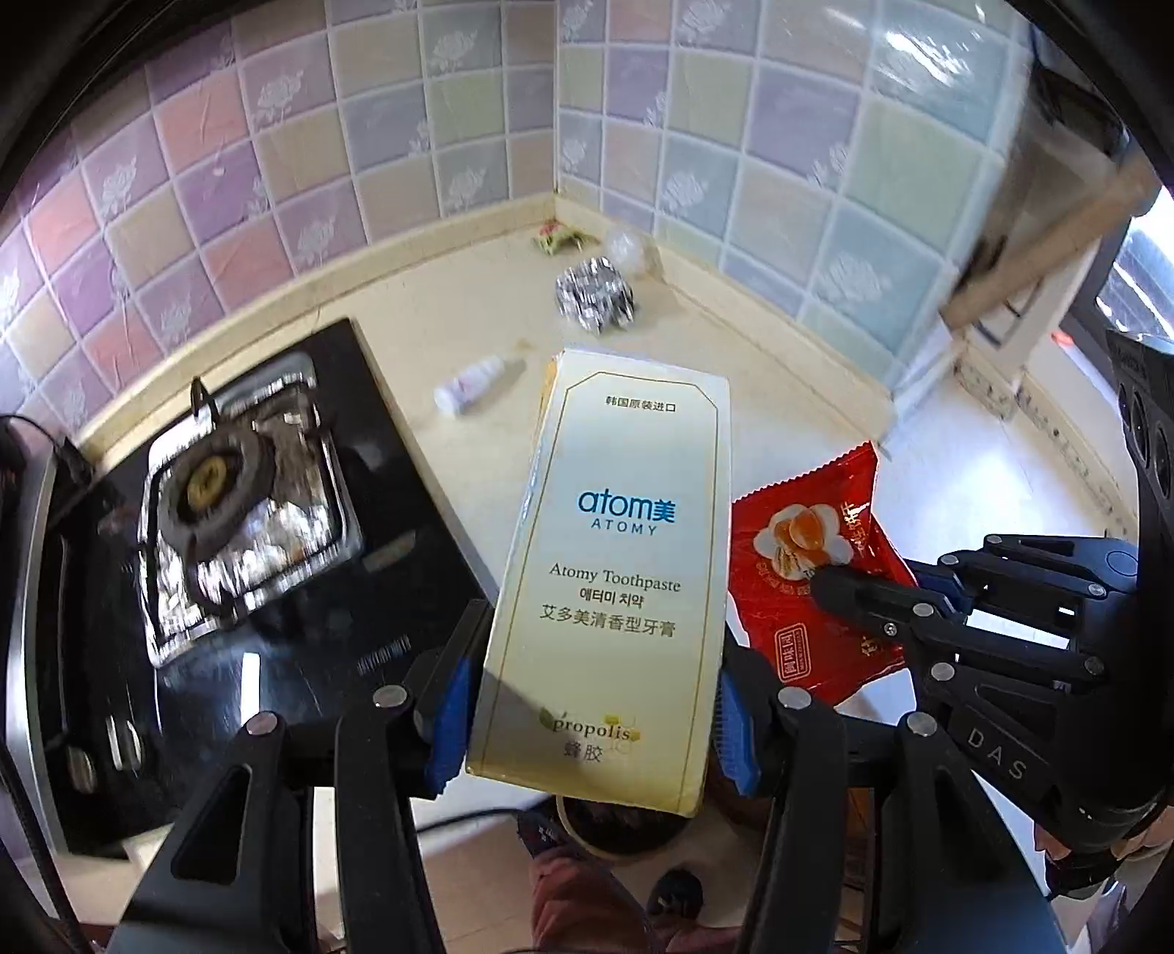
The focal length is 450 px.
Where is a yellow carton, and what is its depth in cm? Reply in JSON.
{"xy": [605, 641], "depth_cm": 9.1}
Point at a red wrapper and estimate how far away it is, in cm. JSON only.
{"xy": [792, 528], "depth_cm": 14.7}
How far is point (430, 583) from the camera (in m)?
0.256
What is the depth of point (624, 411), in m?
0.115
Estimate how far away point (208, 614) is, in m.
0.221
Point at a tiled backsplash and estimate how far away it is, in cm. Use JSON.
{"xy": [821, 150], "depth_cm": 23.0}
